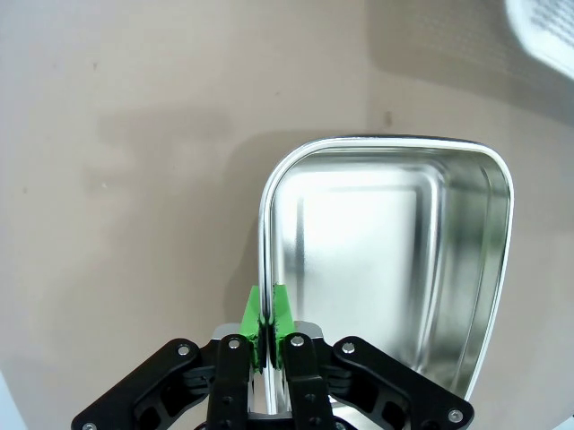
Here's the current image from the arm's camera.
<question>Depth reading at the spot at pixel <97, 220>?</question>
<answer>It's roughly 18.4 centimetres from the lens.</answer>
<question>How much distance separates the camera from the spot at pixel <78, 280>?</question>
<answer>The camera is 19.0 centimetres from the spot at pixel <78, 280>.</answer>
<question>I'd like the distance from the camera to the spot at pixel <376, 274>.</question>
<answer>The depth is 19.9 centimetres.</answer>
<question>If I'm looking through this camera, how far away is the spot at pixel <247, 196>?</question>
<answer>The depth is 19.3 centimetres.</answer>
